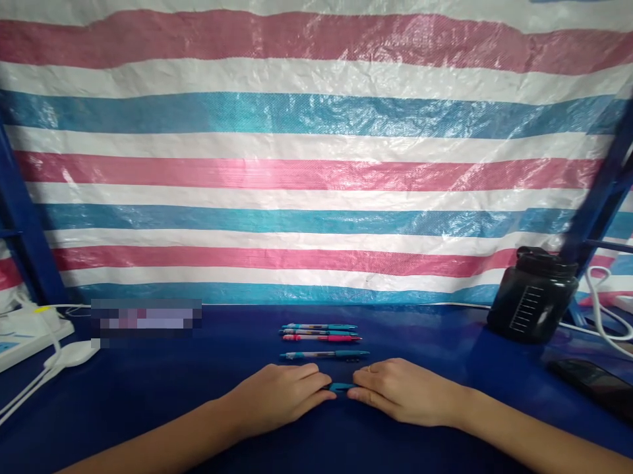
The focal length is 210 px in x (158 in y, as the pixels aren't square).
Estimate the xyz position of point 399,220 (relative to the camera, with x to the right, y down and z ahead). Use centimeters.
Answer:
(19.4, -5.2, 49.5)

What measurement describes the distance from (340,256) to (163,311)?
0.410m

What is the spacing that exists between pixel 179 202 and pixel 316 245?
1.120ft

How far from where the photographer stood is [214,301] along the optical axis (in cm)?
57.4

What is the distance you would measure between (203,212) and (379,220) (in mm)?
408

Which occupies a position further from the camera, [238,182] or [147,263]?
[147,263]

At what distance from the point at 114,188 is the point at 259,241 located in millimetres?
351

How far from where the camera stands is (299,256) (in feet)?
1.741

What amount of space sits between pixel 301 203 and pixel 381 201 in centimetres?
17.8

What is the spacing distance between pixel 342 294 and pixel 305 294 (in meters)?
0.097

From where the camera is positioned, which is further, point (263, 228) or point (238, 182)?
point (263, 228)

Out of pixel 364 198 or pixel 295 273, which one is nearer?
pixel 364 198

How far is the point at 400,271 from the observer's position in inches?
19.90

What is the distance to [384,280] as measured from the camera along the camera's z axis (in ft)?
1.691

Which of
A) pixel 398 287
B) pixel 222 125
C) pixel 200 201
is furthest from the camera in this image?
pixel 398 287

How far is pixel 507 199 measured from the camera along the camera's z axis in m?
0.433

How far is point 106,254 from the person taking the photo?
520 millimetres

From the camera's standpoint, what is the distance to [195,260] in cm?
53.8

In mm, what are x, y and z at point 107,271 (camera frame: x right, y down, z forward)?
(-528, 115, 532)

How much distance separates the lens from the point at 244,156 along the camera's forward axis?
40.2cm

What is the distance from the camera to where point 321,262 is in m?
0.536

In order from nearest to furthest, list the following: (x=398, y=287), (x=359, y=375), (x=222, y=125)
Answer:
(x=359, y=375)
(x=222, y=125)
(x=398, y=287)

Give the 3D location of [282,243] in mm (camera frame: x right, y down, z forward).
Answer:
(-84, 21, 518)
